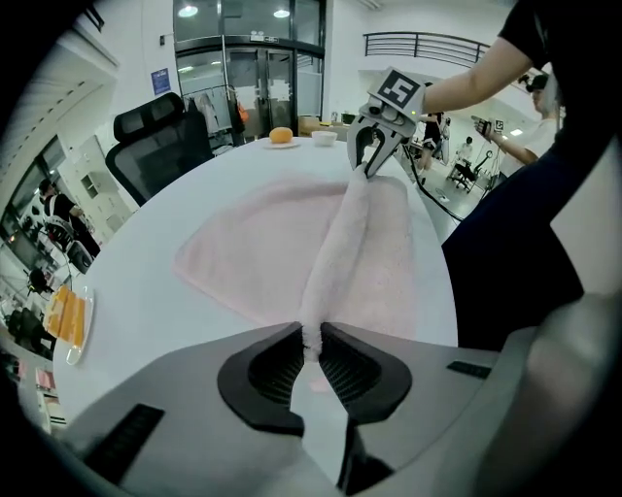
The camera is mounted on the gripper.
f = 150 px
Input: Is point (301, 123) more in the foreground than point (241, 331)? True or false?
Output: False.
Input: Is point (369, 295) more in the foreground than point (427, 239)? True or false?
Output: True.
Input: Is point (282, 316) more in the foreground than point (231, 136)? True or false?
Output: True.
